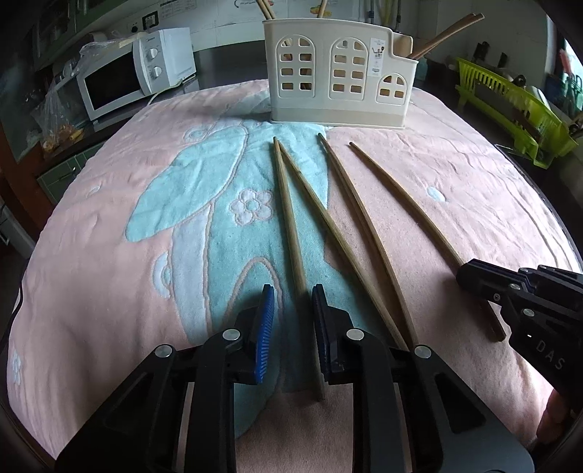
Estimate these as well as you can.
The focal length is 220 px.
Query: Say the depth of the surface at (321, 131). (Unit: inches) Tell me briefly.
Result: I'd estimate 9.9 inches.
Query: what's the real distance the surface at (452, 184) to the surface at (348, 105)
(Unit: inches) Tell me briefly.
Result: ~6.2 inches
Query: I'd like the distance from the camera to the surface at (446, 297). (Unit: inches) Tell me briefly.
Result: Roughly 4.8 inches.
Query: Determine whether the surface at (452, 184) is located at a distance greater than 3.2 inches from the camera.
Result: Yes.
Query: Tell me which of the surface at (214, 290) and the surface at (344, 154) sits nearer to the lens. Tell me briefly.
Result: Looks like the surface at (214, 290).
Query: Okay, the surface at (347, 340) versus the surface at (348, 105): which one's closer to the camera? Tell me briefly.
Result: I'd say the surface at (347, 340).
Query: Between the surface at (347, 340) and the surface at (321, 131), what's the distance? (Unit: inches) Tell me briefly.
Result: Close to 9.6 inches.
